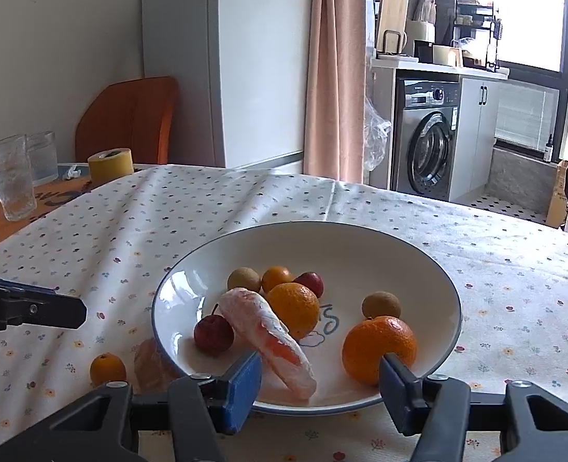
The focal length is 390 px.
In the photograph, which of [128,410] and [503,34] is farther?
[503,34]

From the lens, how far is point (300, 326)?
0.778ft

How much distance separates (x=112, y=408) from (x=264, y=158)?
1.207 m

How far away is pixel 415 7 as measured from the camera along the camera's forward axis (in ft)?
7.297

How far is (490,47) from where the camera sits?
2.218 meters

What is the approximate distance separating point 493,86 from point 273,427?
2.668 m

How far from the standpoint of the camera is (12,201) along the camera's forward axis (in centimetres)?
50.6

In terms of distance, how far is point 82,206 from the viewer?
0.513 meters

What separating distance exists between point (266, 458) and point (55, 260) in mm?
336

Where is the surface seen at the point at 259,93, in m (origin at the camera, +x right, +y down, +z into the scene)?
(-0.080, -0.430, 1.156)

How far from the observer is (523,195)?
237.4cm

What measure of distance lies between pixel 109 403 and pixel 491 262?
1.207ft

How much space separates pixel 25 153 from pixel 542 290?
0.706 meters

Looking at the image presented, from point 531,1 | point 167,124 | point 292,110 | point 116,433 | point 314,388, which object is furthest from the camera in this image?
point 531,1

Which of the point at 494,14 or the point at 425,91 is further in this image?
the point at 494,14

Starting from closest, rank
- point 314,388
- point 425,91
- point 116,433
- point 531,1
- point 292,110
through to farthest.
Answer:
point 116,433
point 314,388
point 292,110
point 425,91
point 531,1

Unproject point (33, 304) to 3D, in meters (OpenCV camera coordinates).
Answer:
(-0.140, 0.037, 0.179)

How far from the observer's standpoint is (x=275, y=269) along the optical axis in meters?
0.301

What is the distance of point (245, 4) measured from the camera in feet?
3.292

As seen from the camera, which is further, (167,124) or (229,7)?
(167,124)

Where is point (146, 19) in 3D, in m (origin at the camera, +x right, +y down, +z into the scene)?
(-0.535, -0.811, 1.256)

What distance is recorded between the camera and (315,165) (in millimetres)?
1369

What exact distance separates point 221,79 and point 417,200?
2.501 ft
